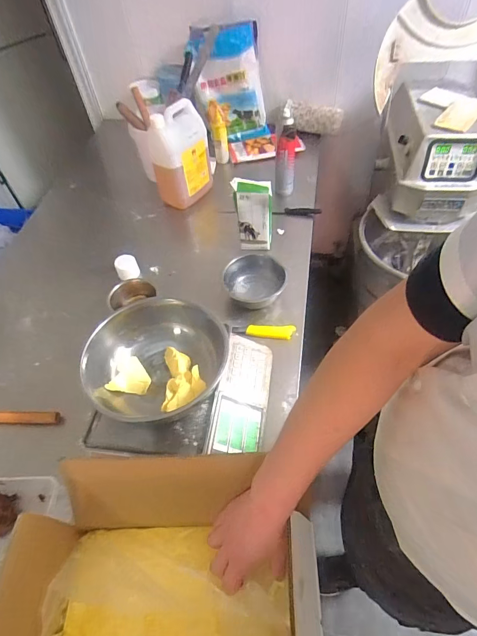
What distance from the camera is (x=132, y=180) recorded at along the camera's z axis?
2.018 meters

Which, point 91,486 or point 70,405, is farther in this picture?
point 70,405

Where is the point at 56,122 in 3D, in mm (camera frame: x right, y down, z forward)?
(-767, -808, 1682)

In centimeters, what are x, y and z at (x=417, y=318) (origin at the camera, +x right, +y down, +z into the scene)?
(17.1, 0.4, 34.3)

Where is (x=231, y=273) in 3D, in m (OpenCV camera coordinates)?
(-0.017, -0.122, 1.108)

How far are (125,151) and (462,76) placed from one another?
4.720 feet

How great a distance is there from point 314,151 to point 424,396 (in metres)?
1.574

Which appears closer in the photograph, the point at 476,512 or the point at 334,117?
the point at 476,512

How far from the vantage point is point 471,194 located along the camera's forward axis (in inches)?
46.92

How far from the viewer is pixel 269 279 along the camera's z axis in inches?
42.71

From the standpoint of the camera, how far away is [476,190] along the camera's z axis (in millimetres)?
1184

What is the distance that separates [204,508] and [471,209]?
1.304 meters

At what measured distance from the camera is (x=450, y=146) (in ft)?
3.830

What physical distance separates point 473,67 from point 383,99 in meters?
0.323

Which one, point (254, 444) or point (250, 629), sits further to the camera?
point (254, 444)

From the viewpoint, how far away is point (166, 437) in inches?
27.67

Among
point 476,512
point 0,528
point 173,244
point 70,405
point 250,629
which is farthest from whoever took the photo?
point 173,244

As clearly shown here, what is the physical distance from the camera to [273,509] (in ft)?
1.450

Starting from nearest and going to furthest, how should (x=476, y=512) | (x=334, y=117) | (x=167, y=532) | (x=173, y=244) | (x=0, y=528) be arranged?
(x=476, y=512) < (x=167, y=532) < (x=0, y=528) < (x=173, y=244) < (x=334, y=117)

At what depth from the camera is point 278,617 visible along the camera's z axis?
0.475 m

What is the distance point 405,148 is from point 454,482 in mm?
1284

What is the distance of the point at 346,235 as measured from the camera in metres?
2.305

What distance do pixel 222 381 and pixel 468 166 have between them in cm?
105.8
